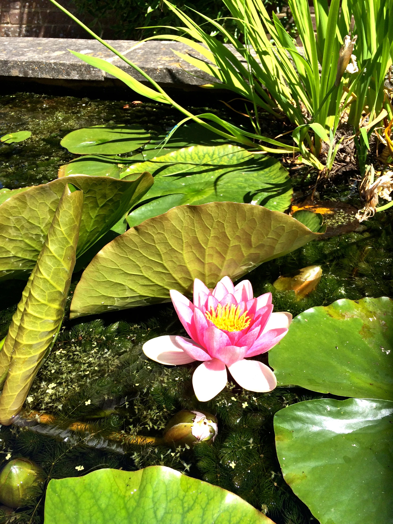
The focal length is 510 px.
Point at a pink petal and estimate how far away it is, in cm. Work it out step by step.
Location: (166, 351)
Edges: (143, 343), (194, 360)
Size in pixels = sqrt((194 - 143)**2 + (360 - 343)**2) = 54 px
Real size ~ 4.8 cm
Distance from the camera = focal length * real size / size in pixels = 510 * 4.8 / 54 = 45.3 cm
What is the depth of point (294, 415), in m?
0.423
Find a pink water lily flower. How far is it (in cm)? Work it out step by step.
Location: (222, 336)
Edges: (144, 352), (290, 323)
Size in pixels = sqrt((290 - 144)**2 + (352 - 323)**2) = 149 px
Real size ~ 13.0 cm
Distance from the camera = focal length * real size / size in pixels = 510 * 13.0 / 149 = 44.5 cm
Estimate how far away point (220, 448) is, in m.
0.427
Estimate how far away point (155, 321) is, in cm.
53.1
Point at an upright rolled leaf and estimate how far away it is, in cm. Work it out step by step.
Location: (183, 254)
Edges: (74, 292), (296, 220)
Size in pixels = sqrt((296 - 74)**2 + (292 - 220)**2) = 233 px
Real size ~ 21.8 cm
Distance from the camera = focal length * real size / size in pixels = 510 * 21.8 / 233 = 47.7 cm
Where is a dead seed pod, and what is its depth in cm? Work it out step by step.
Location: (190, 428)
Edges: (163, 433), (217, 424)
Size in pixels = sqrt((217 - 163)**2 + (433 - 424)**2) = 55 px
Real size ~ 4.5 cm
Distance from the camera = focal length * real size / size in pixels = 510 * 4.5 / 55 = 41.7 cm
